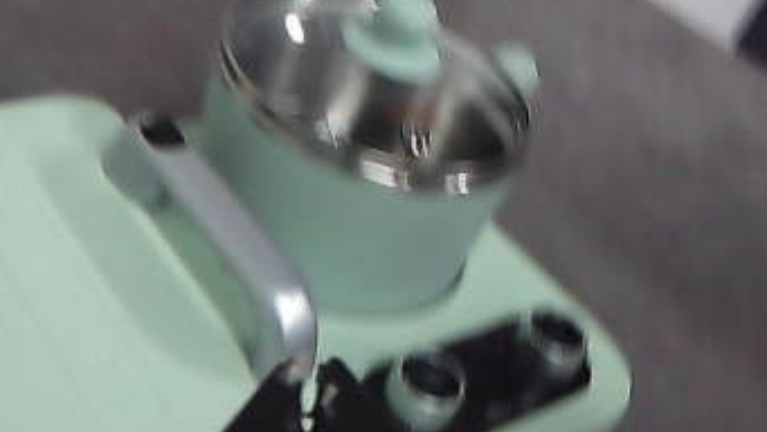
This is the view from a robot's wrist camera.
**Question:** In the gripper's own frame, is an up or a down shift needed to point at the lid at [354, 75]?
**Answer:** down

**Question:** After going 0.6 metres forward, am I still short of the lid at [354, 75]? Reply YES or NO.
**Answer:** NO

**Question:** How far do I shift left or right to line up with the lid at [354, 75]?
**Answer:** right by 0.020 metres

